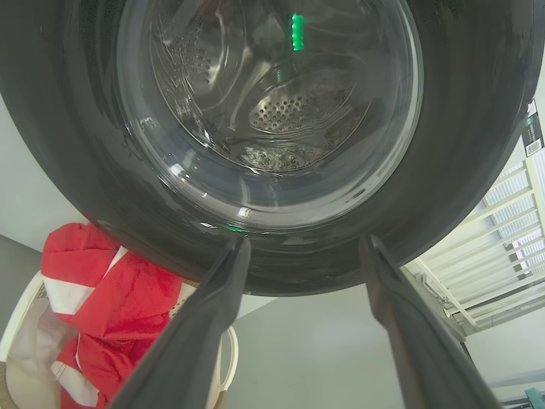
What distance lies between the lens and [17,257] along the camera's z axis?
0.41 m

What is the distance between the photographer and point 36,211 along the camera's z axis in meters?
0.37

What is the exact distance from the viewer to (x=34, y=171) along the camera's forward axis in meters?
0.34

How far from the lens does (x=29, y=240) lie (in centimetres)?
39.6

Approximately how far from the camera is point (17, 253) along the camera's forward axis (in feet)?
1.35

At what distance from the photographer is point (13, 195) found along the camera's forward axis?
1.166 feet

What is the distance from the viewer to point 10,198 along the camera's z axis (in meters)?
0.36

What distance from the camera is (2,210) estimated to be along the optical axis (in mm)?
367
